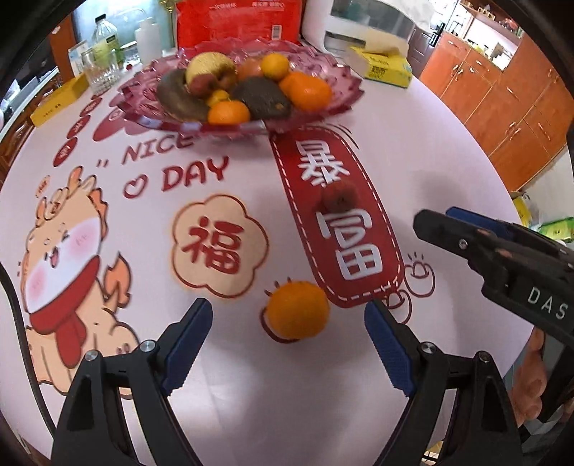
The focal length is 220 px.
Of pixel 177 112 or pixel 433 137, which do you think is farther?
pixel 433 137

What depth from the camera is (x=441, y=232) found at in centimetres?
9.8

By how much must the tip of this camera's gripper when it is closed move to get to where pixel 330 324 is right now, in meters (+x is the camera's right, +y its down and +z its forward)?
(0.034, 0.027, 0.027)

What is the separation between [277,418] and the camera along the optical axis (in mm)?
124

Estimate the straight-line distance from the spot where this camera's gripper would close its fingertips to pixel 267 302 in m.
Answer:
0.03

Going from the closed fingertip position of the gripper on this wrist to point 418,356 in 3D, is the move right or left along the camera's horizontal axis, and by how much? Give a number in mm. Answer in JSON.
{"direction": "right", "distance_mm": 51}

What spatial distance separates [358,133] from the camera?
0.25 metres

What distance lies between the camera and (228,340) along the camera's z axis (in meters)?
0.14

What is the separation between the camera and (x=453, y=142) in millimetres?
309

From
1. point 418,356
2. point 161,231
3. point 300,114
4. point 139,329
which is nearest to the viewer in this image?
point 418,356

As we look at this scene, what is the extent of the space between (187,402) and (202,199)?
170 mm

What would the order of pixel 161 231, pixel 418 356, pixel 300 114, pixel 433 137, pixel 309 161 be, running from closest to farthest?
pixel 418 356 → pixel 161 231 → pixel 300 114 → pixel 309 161 → pixel 433 137

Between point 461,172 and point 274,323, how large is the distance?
14.89 inches

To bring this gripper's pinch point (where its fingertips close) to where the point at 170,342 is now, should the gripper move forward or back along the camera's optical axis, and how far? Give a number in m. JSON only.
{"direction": "back", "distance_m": 0.057}

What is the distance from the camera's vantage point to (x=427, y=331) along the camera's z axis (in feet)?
0.54

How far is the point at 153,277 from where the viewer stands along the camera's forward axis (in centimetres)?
15.2

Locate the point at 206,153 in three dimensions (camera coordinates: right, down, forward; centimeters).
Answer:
(-8.2, -9.3, 20.6)

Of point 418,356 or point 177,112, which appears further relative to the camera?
point 177,112

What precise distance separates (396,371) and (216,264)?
0.462 feet

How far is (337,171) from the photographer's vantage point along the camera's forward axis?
0.22 m

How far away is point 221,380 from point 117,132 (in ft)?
1.06

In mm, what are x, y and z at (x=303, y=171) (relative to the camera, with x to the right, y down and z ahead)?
(18, -71, 212)

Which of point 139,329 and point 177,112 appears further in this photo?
point 177,112

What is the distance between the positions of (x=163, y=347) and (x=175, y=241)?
0.11m

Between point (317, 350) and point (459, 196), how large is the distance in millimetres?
289

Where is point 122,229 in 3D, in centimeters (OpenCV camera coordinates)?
(-15.0, -1.2, 16.3)

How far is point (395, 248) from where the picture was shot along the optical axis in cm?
19.2
